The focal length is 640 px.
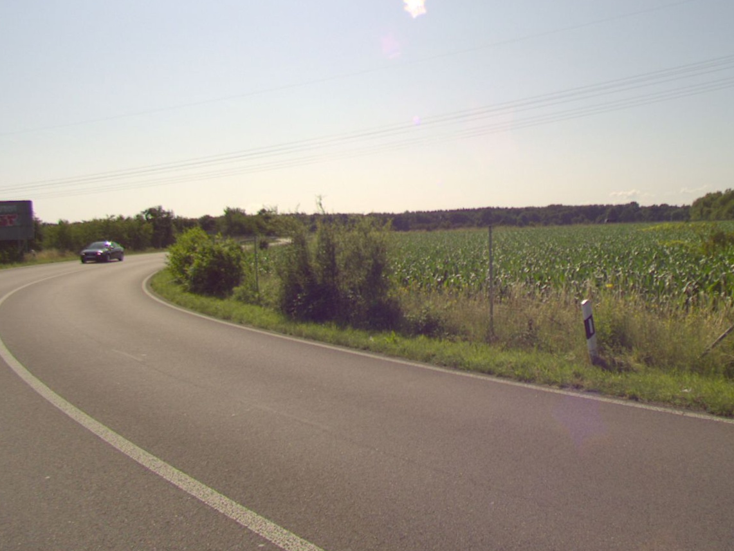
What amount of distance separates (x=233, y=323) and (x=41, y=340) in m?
3.97

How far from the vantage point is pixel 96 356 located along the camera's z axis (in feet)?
33.7

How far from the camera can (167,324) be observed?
15040 millimetres

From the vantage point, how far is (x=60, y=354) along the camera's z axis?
1068 centimetres

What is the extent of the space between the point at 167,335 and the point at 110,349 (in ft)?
6.90

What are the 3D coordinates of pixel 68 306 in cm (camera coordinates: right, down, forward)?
(-825, 80, 1948)

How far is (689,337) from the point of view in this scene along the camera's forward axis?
790 cm

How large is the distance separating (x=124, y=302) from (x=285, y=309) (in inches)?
285

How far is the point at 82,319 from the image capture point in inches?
630

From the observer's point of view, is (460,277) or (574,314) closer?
(574,314)

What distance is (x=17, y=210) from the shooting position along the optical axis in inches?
1911

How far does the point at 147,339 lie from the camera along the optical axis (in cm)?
1244

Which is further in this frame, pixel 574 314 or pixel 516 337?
pixel 574 314

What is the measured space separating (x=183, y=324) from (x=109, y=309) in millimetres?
4953

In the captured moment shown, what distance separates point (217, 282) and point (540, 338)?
14.4 meters

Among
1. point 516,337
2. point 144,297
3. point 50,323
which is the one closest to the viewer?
point 516,337

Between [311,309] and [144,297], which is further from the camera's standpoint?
[144,297]

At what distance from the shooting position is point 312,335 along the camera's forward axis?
12.1 m

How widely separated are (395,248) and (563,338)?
511 cm

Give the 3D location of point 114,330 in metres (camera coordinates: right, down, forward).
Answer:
(-4.92, 1.03, 13.68)

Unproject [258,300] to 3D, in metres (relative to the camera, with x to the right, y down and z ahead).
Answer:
(-2.91, 0.66, 18.41)

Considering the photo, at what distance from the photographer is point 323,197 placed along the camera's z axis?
14.9m

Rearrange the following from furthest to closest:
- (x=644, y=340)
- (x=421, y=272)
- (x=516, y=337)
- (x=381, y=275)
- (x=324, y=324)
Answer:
1. (x=421, y=272)
2. (x=324, y=324)
3. (x=381, y=275)
4. (x=516, y=337)
5. (x=644, y=340)
